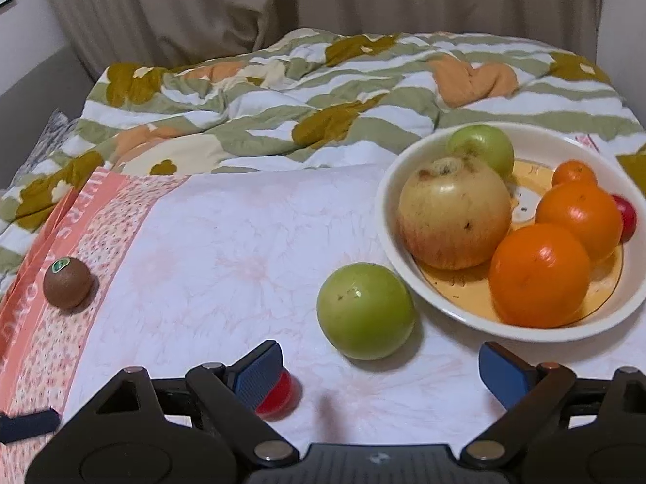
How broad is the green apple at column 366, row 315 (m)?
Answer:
Approximately 0.05 metres.
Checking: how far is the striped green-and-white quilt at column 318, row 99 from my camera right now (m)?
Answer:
It's roughly 0.80 metres from the lens.
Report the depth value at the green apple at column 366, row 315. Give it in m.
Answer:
About 0.18 metres from the camera.
